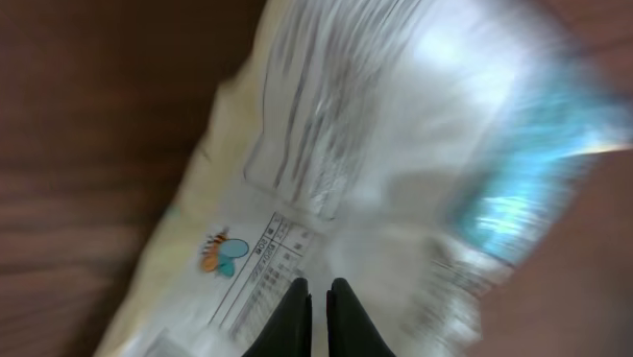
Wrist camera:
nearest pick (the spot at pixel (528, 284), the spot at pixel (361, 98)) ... The spot at pixel (361, 98)
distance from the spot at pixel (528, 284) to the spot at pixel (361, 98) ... 13.7 cm
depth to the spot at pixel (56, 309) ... 12.5 cm
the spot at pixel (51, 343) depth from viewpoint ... 12.6 cm
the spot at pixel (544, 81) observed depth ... 17.2 cm
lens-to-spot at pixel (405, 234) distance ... 15.9 cm
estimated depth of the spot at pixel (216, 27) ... 12.8 cm
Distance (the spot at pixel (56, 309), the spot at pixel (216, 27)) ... 12.1 cm
